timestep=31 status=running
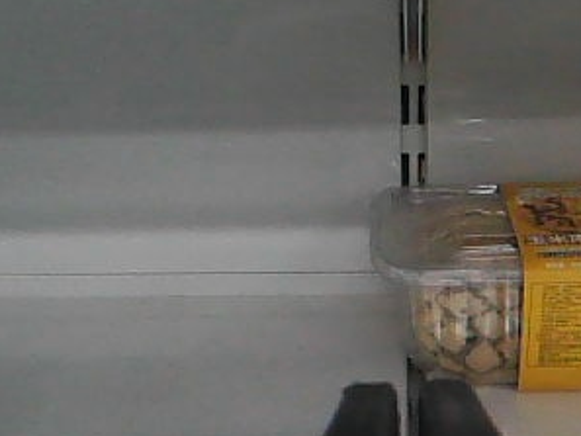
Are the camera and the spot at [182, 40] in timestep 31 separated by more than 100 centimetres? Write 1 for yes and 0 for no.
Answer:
0
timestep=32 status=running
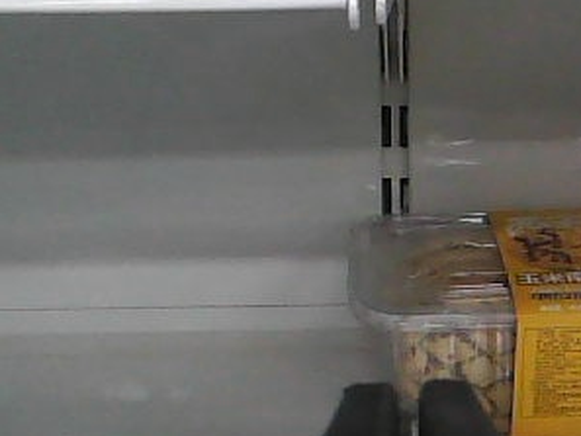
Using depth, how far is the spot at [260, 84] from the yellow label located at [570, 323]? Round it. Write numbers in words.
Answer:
Twenty-five centimetres.
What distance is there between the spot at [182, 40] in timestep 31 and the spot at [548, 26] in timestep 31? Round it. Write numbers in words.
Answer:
Twenty-five centimetres.
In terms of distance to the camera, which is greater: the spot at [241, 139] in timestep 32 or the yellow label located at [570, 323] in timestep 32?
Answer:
The spot at [241, 139] in timestep 32.
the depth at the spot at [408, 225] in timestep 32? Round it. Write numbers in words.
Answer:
Sixty-one centimetres.
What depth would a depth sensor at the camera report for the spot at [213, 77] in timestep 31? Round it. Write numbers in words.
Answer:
Sixty-eight centimetres.
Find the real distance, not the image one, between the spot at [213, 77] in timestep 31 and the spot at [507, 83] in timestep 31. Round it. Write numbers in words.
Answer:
Twenty centimetres.
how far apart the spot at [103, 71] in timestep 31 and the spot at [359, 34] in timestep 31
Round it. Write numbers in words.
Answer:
Eighteen centimetres.
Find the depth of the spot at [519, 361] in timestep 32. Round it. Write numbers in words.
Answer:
Forty-nine centimetres.
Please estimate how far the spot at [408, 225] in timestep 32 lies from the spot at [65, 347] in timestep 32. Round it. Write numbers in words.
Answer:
Twenty-five centimetres.
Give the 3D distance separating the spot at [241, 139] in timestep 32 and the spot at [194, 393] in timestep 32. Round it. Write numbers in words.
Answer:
Sixteen centimetres.
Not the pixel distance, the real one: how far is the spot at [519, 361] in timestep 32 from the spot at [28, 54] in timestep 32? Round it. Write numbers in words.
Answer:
Thirty-six centimetres.
